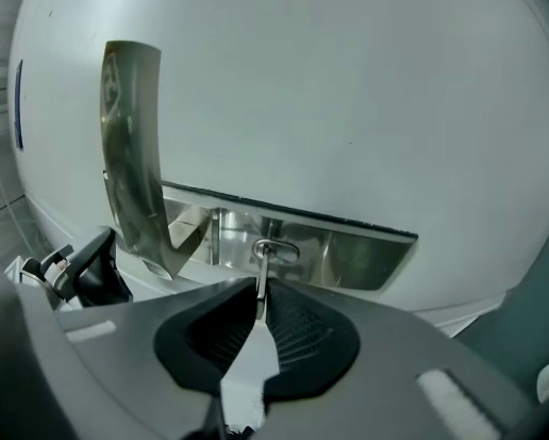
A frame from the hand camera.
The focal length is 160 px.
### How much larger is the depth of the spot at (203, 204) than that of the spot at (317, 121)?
3.4 cm

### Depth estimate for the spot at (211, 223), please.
14.6 cm

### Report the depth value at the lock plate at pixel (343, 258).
15.9 cm

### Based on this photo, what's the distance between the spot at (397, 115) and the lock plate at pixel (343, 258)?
13.8 cm

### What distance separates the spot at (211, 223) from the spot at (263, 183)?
6.2 cm

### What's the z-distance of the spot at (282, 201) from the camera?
14.3 cm

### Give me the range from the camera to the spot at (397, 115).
9.6 cm

